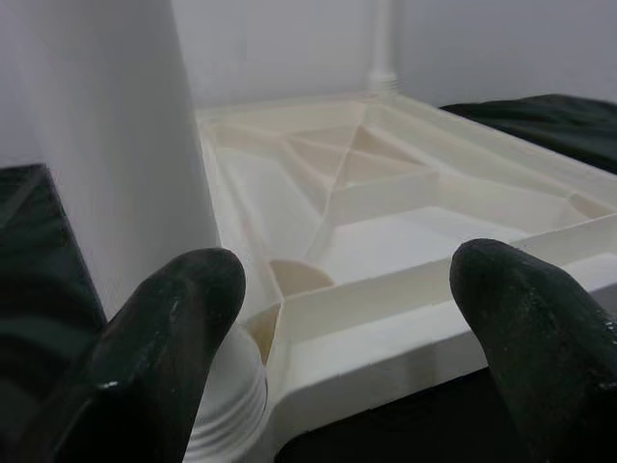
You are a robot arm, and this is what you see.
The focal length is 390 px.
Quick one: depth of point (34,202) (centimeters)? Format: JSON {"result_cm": 36.3}
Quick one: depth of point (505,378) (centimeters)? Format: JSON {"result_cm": 7.9}
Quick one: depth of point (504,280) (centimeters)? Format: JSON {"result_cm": 8.0}
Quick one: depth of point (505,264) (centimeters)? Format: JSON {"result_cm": 8.3}
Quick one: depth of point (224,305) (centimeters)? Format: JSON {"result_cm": 8.8}
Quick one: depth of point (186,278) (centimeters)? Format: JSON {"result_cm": 7.7}
